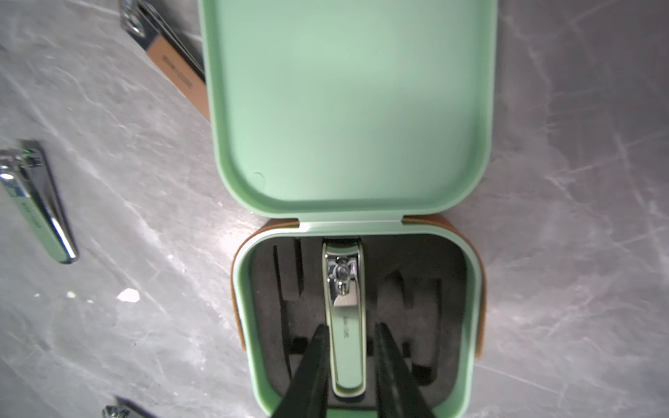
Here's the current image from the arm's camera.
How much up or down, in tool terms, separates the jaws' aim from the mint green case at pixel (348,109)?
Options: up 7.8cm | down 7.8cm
up 7.8cm
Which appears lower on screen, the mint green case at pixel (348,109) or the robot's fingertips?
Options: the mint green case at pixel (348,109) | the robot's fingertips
the robot's fingertips
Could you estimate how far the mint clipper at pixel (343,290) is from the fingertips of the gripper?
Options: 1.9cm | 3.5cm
1.9cm
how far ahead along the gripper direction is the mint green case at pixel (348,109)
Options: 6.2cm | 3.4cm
3.4cm
